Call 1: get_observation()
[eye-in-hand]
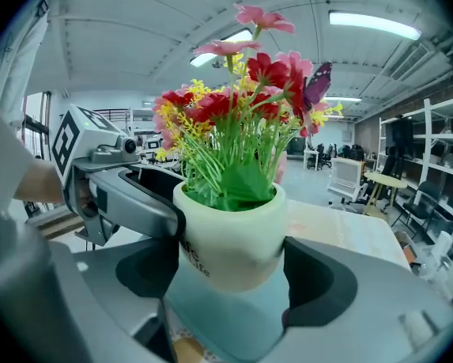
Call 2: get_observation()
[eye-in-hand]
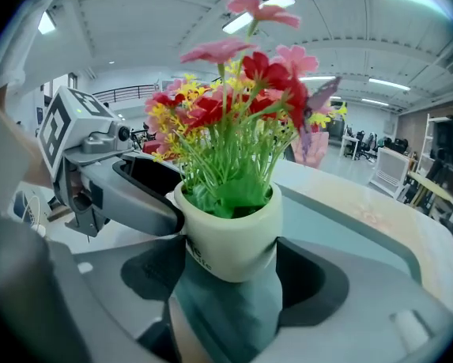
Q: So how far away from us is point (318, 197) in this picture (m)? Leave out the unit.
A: 0.21
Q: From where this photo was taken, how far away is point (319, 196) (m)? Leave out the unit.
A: 0.21
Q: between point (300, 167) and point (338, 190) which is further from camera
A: point (300, 167)
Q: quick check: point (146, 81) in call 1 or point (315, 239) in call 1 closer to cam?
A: point (315, 239) in call 1
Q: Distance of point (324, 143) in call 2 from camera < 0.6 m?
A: No.
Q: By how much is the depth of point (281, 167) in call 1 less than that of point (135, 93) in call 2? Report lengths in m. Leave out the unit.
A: 3.23
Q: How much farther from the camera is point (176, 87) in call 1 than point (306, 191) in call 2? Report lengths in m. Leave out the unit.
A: 2.65
